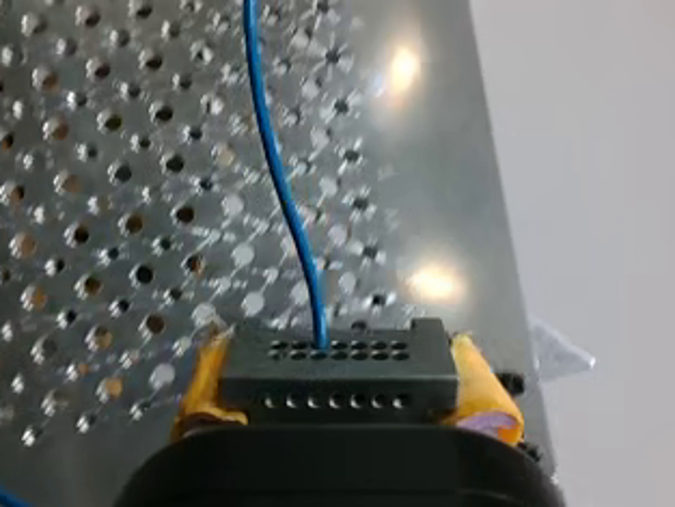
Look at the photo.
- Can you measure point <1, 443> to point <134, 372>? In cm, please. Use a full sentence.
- In the real scene, point <1, 443> and point <134, 372> are separated by 5.5 centimeters, point to point.
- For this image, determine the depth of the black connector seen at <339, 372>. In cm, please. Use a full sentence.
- Looking through the camera, the black connector seen at <339, 372> is about 10.7 centimeters away.
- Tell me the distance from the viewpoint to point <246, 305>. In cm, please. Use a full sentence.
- The depth of point <246, 305> is 25.7 centimeters.
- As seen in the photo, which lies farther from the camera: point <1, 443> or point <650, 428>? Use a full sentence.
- In terms of distance to the camera, between point <1, 443> and point <650, 428> the larger belongs to point <650, 428>.
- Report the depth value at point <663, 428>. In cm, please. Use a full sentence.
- Point <663, 428> is at a depth of 30.2 centimeters.
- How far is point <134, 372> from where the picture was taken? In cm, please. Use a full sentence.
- The range from the camera to point <134, 372> is 25.0 centimeters.
